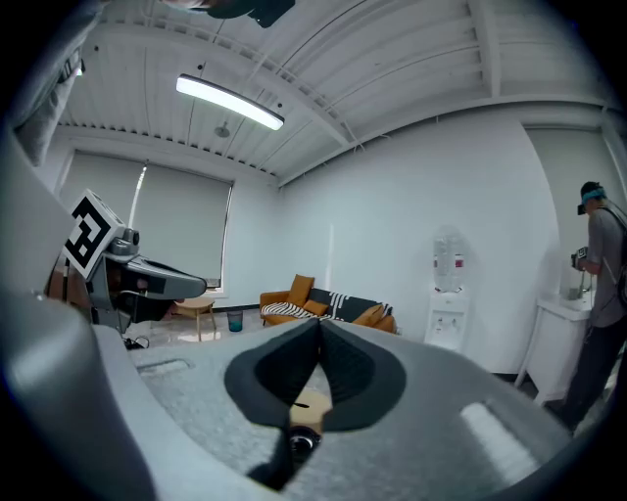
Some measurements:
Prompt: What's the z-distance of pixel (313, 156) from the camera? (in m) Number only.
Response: 2.36

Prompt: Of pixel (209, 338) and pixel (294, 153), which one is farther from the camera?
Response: pixel (294, 153)

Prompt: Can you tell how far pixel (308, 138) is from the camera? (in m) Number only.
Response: 2.02

